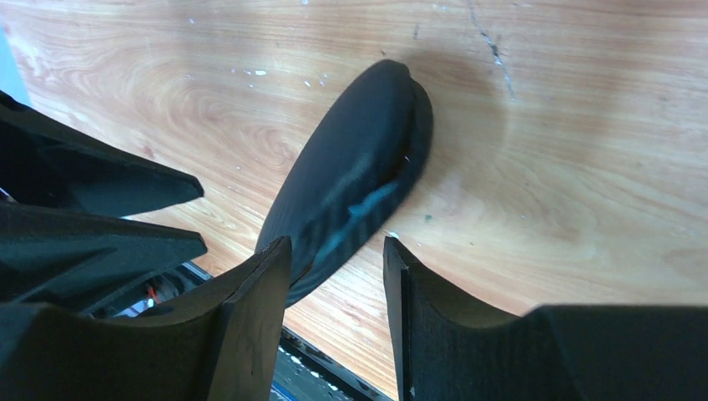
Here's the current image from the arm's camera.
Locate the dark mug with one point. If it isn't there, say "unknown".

unknown

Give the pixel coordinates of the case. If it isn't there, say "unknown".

(x=354, y=188)

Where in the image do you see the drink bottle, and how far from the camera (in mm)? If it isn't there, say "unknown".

unknown

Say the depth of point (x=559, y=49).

~124 millimeters

